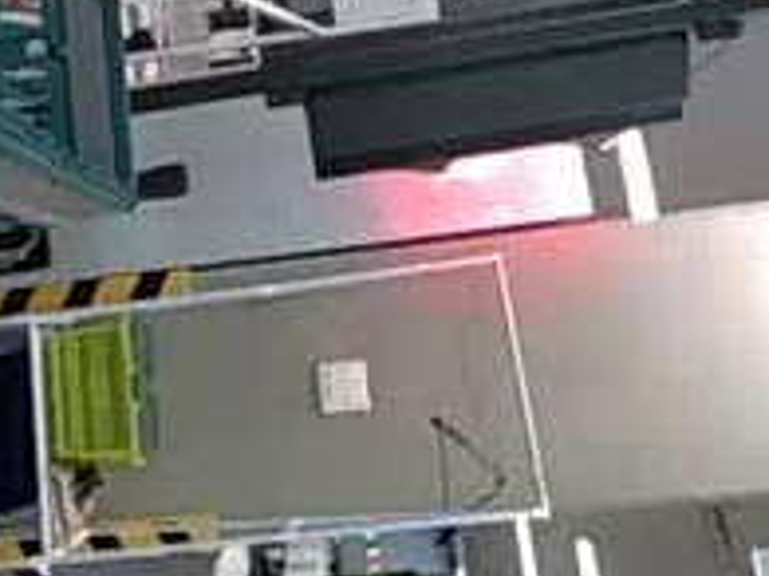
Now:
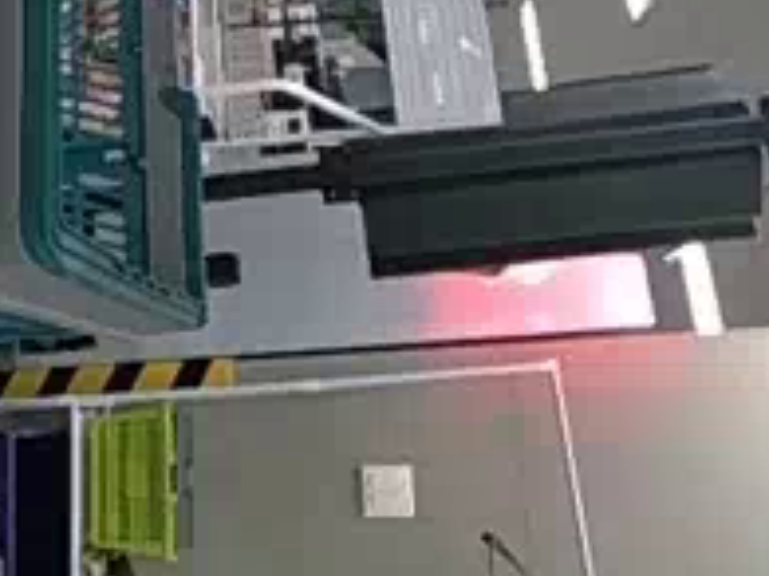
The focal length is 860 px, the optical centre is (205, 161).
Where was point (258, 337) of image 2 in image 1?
[211, 248]
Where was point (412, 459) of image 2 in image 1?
[365, 355]
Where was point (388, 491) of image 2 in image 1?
[344, 386]
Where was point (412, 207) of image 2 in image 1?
[354, 106]
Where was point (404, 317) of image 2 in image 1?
[352, 220]
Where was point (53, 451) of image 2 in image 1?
[13, 368]
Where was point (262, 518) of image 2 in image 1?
[223, 421]
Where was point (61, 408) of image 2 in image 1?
[19, 326]
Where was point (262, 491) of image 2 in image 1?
[222, 395]
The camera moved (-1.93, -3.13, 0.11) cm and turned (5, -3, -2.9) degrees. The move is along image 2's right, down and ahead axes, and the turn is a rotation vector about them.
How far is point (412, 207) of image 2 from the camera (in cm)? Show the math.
Same point in image 1: (354, 106)
Lens distortion: small
With the camera's turn undone = (354, 106) rotated by (-5, 3, 2.9) degrees = (401, 190)
Parallax in y = 190 − 207 = -17 px
Pixels from centre = 190 − 161 = 29 px
Depth = (focal length × move down − pixels from centre × move ahead) / parallax = (860 × (-3.13) − 29 × 0.11) / (-17) = (-2691.8 − 3.19) / (-17) = -2694.99 / (-17) = 158.5 cm
